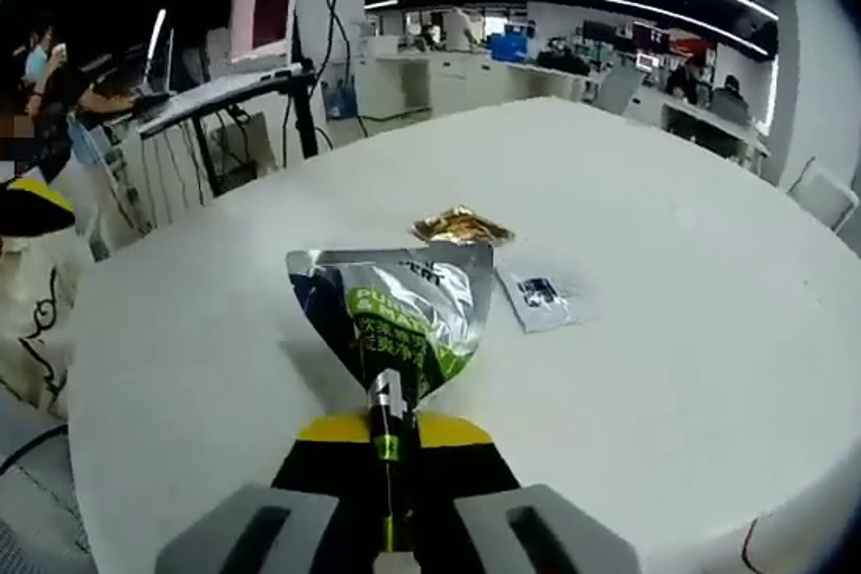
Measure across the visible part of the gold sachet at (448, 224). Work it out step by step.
True size ~ 8.1 cm
Edges: (415, 222), (508, 228)
Size in pixels = sqrt((508 - 415)**2 + (228 - 222)**2) = 93 px
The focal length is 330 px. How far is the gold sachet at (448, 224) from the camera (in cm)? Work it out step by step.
Distance = focal length * true size / size in pixels = 330 * 8.1 / 93 = 28.7 cm
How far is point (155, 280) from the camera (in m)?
0.26
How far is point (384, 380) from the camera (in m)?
0.10
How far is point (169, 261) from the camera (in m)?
0.28
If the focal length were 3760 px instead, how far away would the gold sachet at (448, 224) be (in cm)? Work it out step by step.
Distance = focal length * true size / size in pixels = 3760 * 8.1 / 93 = 327.5 cm
